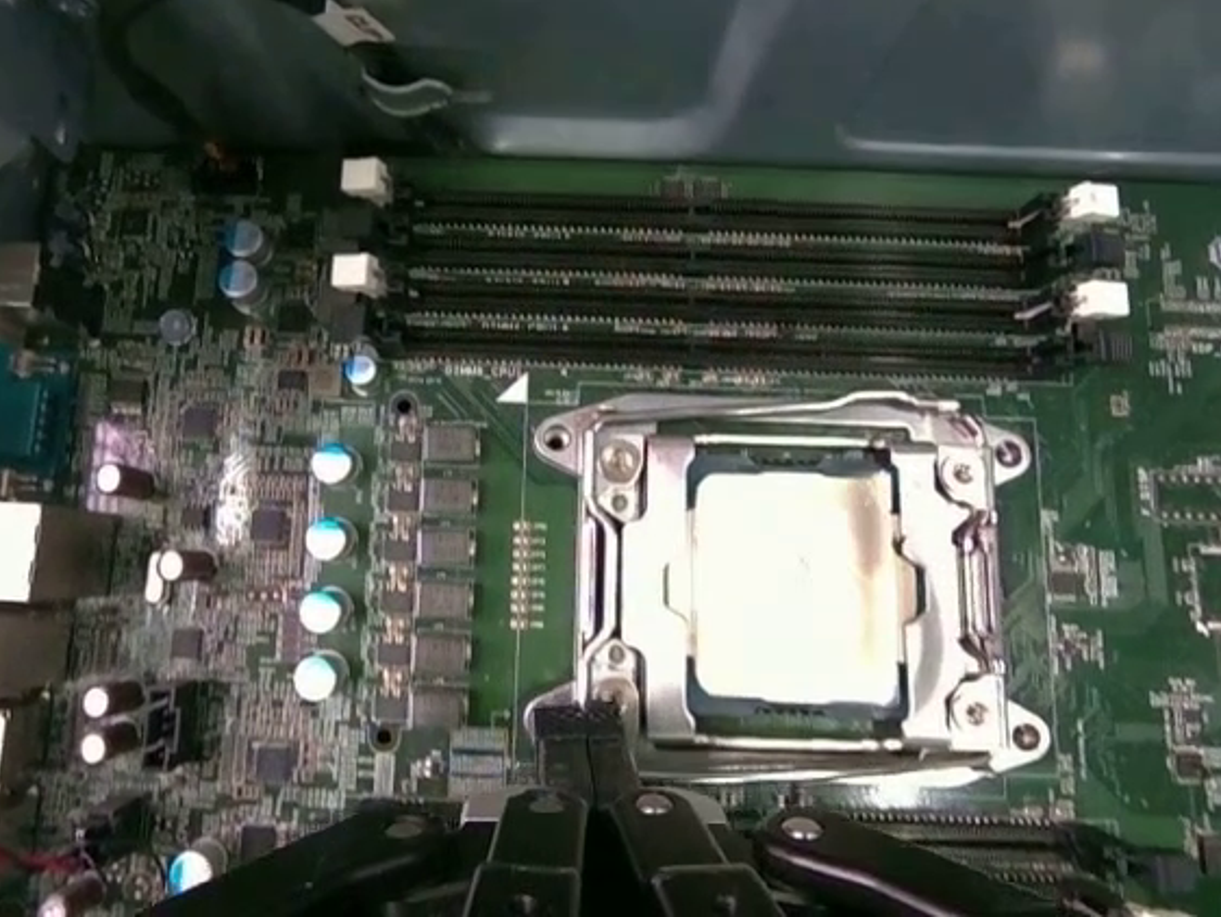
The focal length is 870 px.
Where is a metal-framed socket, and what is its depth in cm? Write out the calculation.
Location: (602, 524)
Endpoints: (581, 594), (1000, 587)
Span in the image = √((1000 − 581)² + (594 − 587)²) = 419 px
Physical span ≈ 8.3 cm
Depth = focal length × physical span / span in the image = 870 × 8.3 / 419 = 17.2 cm
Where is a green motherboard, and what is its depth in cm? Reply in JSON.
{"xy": [209, 524], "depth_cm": 17.6}
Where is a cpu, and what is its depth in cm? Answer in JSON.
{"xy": [796, 574], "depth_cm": 16.6}
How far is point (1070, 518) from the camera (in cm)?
17.6
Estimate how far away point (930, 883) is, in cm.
9.6
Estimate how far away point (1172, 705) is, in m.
0.170
